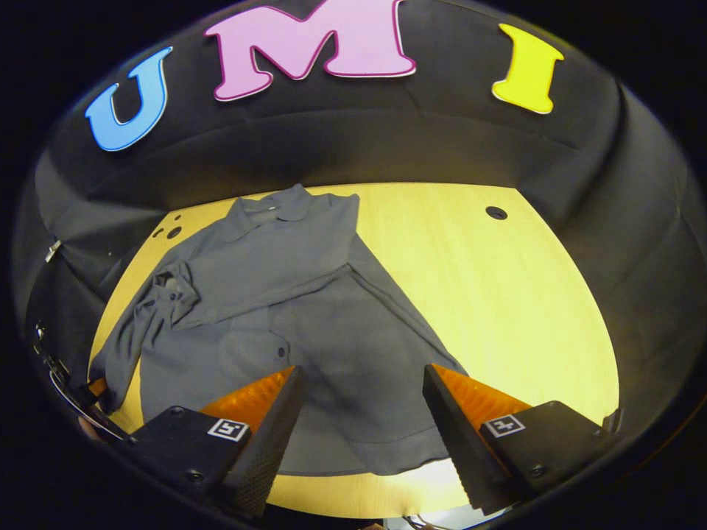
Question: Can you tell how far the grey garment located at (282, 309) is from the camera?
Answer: 33.7 cm

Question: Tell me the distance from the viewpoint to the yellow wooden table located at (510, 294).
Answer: 32.1 cm

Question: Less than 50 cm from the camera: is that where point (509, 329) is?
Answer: yes

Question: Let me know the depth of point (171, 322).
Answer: 32.1 cm

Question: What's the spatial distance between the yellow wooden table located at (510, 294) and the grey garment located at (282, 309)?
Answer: 36.3 cm

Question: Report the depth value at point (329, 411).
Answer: 22.4 cm

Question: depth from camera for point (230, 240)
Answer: 46.6 cm

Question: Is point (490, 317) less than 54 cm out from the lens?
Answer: yes

